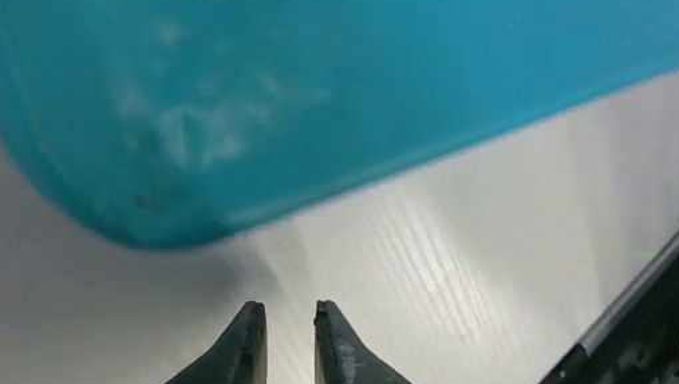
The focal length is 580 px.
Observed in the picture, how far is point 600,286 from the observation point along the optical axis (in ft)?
0.87

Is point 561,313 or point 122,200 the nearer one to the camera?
point 122,200

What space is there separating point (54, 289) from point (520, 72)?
0.15 meters

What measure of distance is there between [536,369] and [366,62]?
0.537 feet

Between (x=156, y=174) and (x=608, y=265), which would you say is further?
(x=608, y=265)

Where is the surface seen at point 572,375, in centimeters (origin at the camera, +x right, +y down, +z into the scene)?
(10.6, 8.4, 26.5)

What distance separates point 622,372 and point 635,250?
0.188ft

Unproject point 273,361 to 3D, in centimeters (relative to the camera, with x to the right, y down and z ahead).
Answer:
(-1.9, 4.9, 16.4)

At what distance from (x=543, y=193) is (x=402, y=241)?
2.70 inches

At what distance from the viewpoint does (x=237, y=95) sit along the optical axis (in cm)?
13.9

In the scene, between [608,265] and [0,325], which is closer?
[0,325]

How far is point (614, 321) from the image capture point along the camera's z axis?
276 mm

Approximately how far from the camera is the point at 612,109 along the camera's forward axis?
9.23 inches

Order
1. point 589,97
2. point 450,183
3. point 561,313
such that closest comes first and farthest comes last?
1. point 450,183
2. point 589,97
3. point 561,313

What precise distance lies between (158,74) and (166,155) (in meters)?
0.02

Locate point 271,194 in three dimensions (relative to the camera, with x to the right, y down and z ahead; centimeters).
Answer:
(-1.8, 0.1, 15.0)

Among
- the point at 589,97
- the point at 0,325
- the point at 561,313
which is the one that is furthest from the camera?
the point at 561,313

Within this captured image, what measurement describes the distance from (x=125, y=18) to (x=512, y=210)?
0.15 m

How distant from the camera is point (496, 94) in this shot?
19.2 cm

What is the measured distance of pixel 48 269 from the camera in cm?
12.1

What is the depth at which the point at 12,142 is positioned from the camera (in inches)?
4.41

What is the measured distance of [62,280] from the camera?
12.3 cm

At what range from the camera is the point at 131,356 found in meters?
0.14
